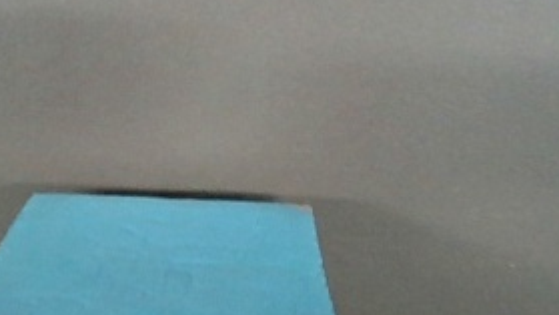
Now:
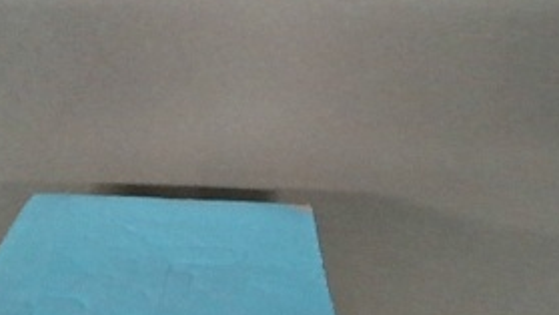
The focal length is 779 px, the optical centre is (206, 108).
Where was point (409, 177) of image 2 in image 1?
[367, 52]
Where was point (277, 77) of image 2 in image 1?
out of view
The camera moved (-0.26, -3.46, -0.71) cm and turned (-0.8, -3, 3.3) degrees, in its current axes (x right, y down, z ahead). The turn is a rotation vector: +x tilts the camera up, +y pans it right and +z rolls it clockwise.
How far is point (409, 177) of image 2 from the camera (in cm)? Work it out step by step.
Match in image 1: (367, 52)
Lens distortion: small
Corrected for the turn = (367, 52) rotated by (0.8, 3, -3.3) degrees = (406, 30)
Shift in y = 30 − 177 = -147 px
Pixels from centre = 30 − 108 = -78 px
Depth = (focal length × move down − pixels from centre × move ahead) / shift = (779 × (-3.46) − (-78) × (-0.71)) / (-147) = (-2695.34 − 55.38) / (-147) = -2750.72 / (-147) = 18.7 cm
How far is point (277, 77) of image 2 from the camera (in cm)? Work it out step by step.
Match in image 1: out of view, so can't triangulate
Depth by eye ≈ 18.2 cm
